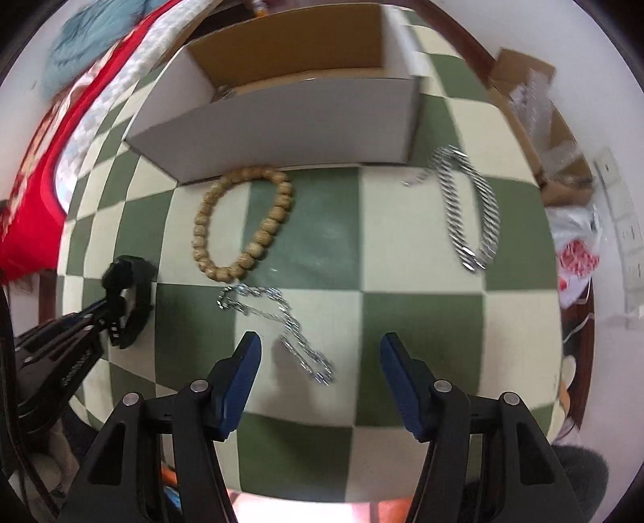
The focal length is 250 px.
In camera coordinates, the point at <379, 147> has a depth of 4.9 in.
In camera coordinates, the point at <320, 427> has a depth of 4.9 in.
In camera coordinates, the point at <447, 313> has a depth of 4.8 in.
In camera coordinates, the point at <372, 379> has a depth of 4.9 in.
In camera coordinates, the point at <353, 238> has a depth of 5.4 in.
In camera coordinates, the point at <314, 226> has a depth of 5.6 in.
